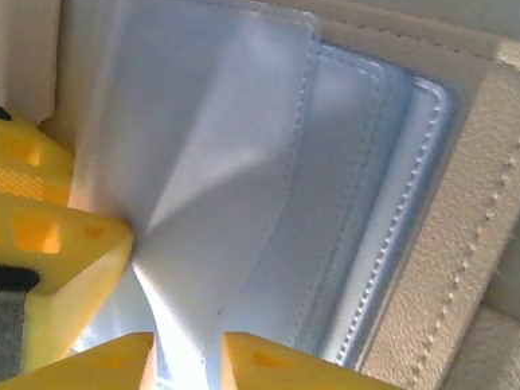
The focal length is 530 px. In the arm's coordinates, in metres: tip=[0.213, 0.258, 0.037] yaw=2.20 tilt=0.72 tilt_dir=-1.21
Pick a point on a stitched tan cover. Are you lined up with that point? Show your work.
Stitched tan cover: pixel (512, 86)
Going straight down, the gripper lands at: (256, 307)
Error right in the picture ≈ 0.039 m
Error up in the picture ≈ 0.048 m
Picture right, in the arm's axes = (cos(yaw), sin(yaw)) = (cos(2.20), sin(2.20)) = (-0.589, 0.808)
Picture up, in the arm's axes = (-sin(yaw), cos(yaw)) = (-0.808, -0.589)
Move = error right * picture right + error up * picture up = 0.039 * (-0.589, 0.808) + 0.048 * (-0.808, -0.589) = (-0.062, 0.003) m
New position = tip + move = (0.213, 0.258) + (-0.062, 0.003) = (0.151, 0.261) m
Length of the move = sqrt((-0.062)^2 + 0.003^2) = 0.062 m
Lined up (within 0.02 m)? 0.062 >= 0.02, so no
